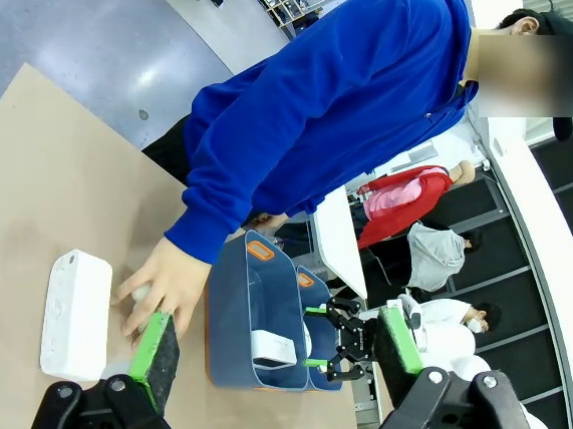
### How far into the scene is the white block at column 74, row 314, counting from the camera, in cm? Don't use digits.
thirty centimetres

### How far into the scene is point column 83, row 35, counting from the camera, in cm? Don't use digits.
one hundred fifty-six centimetres

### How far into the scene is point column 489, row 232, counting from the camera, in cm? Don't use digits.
three hundred eighty-eight centimetres

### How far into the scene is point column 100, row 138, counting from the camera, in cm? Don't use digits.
fifty centimetres

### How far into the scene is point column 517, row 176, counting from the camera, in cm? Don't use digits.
three hundred seventy-seven centimetres

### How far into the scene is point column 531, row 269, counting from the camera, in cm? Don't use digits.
three hundred thirty-nine centimetres

